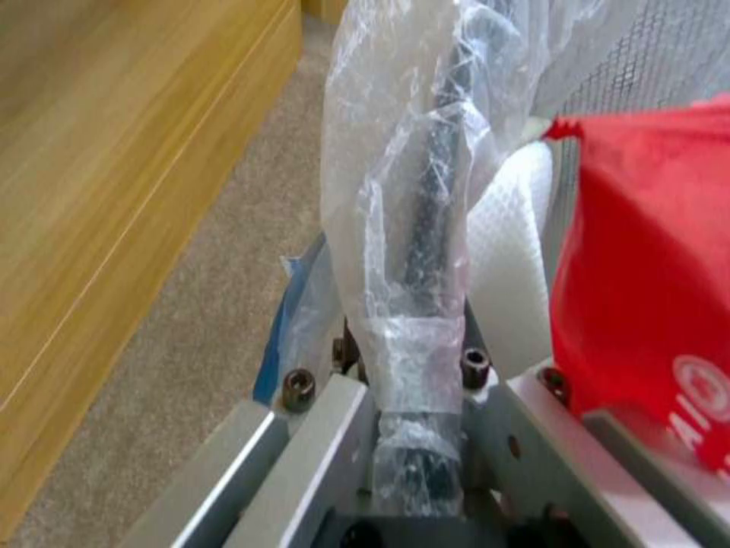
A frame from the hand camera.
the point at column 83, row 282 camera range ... 13 in.
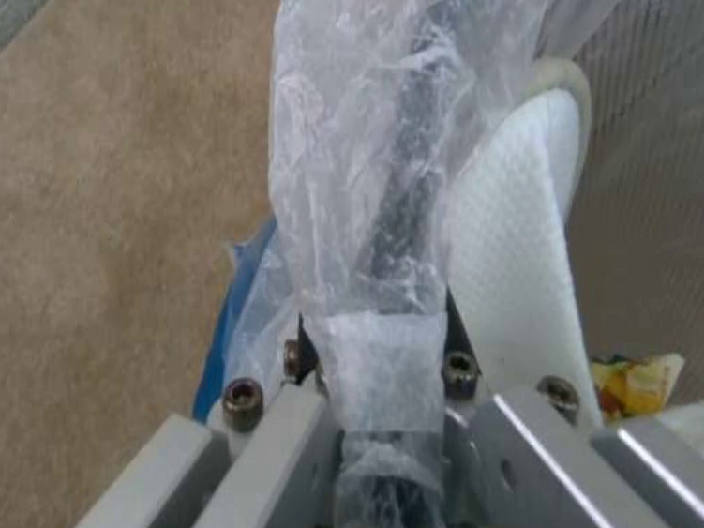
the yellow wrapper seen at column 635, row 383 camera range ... 10 in.
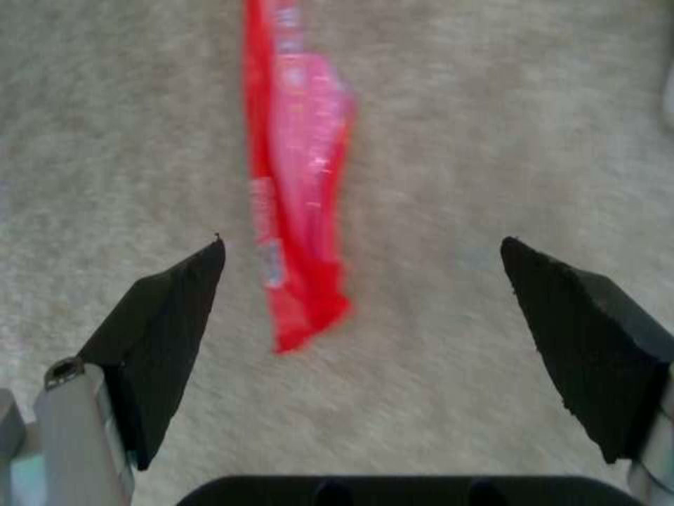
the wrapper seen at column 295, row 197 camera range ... 7 in.
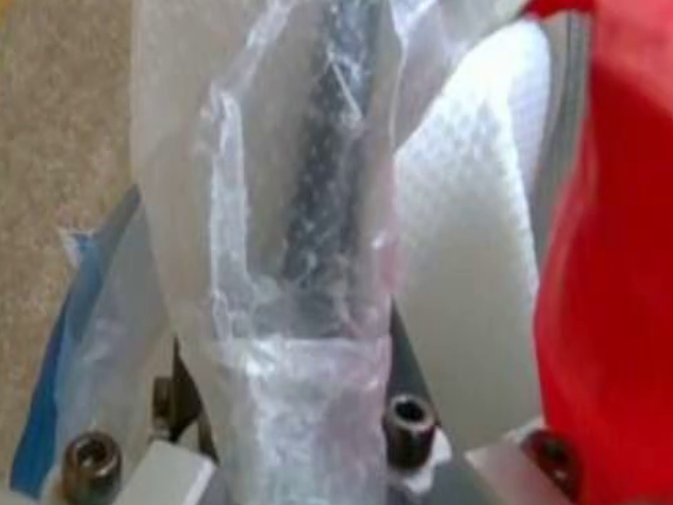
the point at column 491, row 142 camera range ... 6 in.
